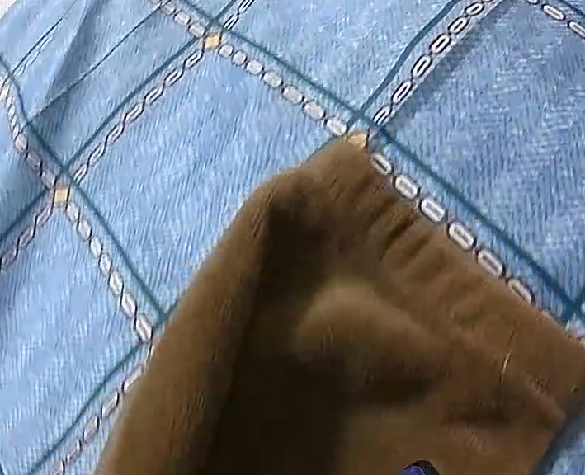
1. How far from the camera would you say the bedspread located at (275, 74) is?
Roughly 25.9 centimeters.
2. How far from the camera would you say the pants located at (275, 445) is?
Roughly 17.5 centimeters.
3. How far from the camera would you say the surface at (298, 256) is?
Roughly 19.2 centimeters.
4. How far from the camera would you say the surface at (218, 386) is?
Roughly 16.8 centimeters.
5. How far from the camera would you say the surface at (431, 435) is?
Roughly 16.3 centimeters.
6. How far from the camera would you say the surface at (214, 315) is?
Roughly 17.7 centimeters.
